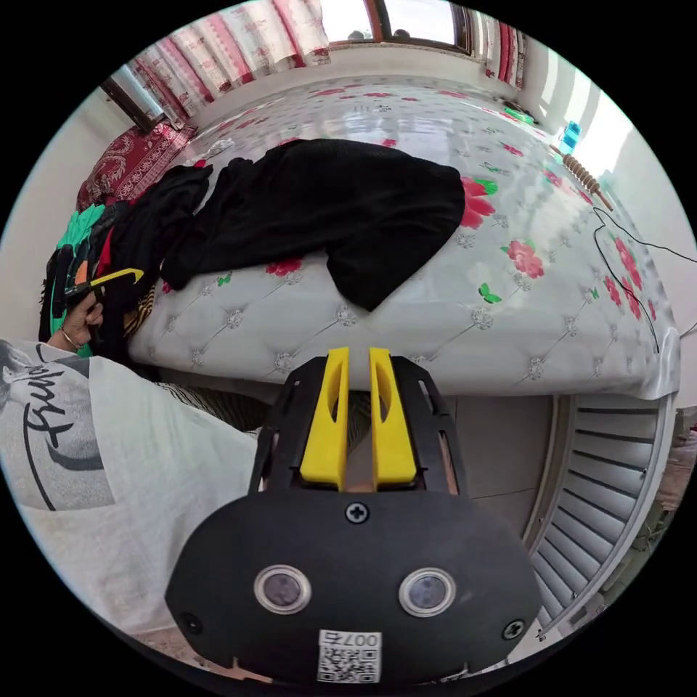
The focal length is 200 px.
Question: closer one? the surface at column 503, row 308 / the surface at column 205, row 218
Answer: the surface at column 503, row 308

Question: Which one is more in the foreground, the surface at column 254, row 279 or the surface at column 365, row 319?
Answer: the surface at column 365, row 319

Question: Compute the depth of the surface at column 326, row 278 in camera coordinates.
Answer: 365 millimeters

